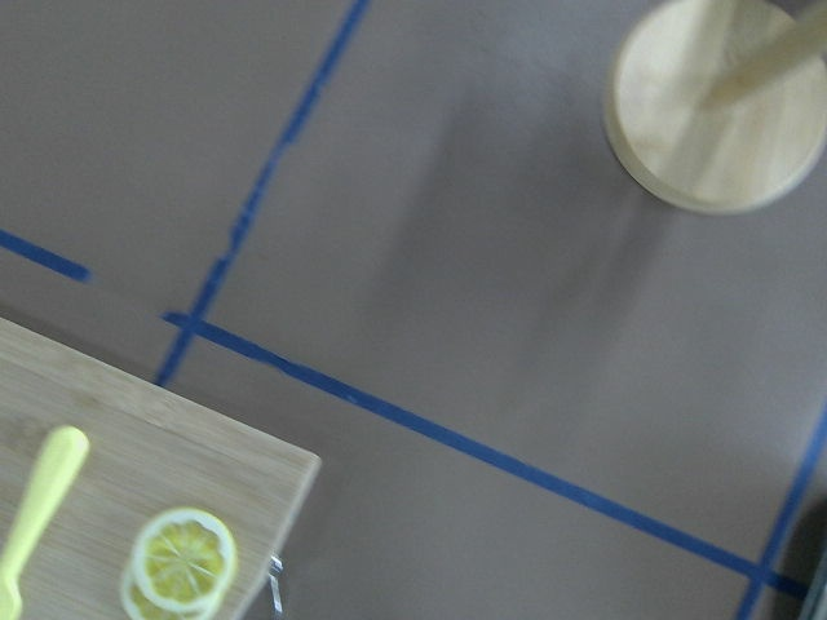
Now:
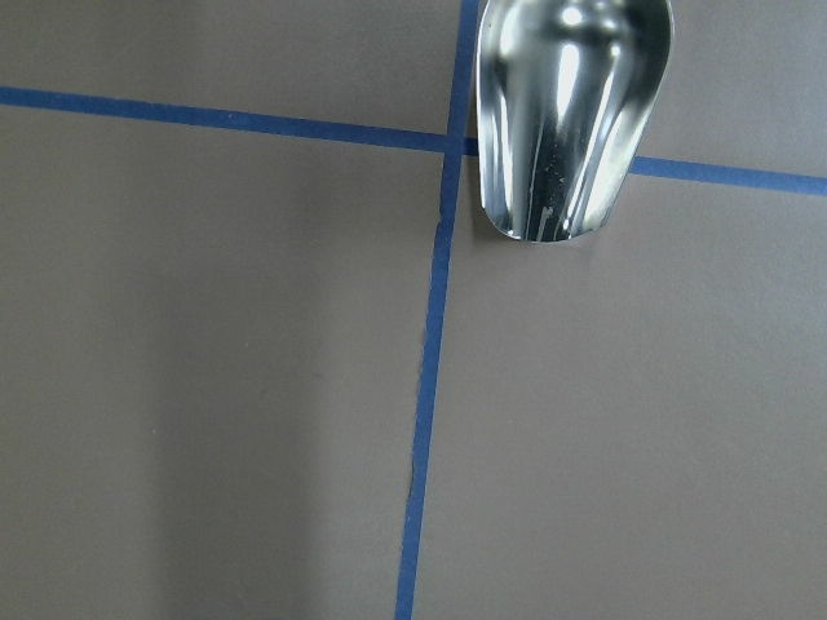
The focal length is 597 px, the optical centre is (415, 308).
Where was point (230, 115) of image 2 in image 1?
[591, 496]
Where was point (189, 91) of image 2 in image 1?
[563, 465]
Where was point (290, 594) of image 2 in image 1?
out of view
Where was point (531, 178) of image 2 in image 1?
out of view
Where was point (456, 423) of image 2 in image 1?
out of view
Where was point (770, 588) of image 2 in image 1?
out of view
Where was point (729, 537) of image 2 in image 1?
out of view
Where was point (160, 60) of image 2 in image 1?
[548, 432]
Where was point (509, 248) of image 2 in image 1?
out of view
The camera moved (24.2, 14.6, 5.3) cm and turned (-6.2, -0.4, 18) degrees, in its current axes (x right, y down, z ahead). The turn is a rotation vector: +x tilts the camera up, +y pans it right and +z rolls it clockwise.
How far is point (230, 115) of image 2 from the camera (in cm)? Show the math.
Same point in image 1: (591, 496)
Lens distortion: small
Corrected for the turn = (591, 496) rotated by (6.2, 0.4, -18) degrees = (630, 366)
Shift in x = 630 − 230 = 400 px
Pixels from centre = 630 − 415 = 215 px
Depth = (focal length × move right − pixels from centre × move ahead) / shift = (597 × 24.2 − 215 × 5.3) / 400 = (14447.4 − 1139.5) / 400 = 13307.9 / 400 = 33.3 cm
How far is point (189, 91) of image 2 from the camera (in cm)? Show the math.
Same point in image 1: (563, 465)
Lens distortion: small
Corrected for the turn = (563, 465) rotated by (6.2, 0.4, -18) degrees = (595, 346)
Shift in x = 595 − 189 = 406 px
Pixels from centre = 595 − 415 = 180 px
Depth = (focal length × move right − pixels from centre × move ahead) / shift = (597 × 24.2 − 180 × 5.3) / 406 = (14447.4 − 954) / 406 = 13493.4 / 406 = 33.2 cm
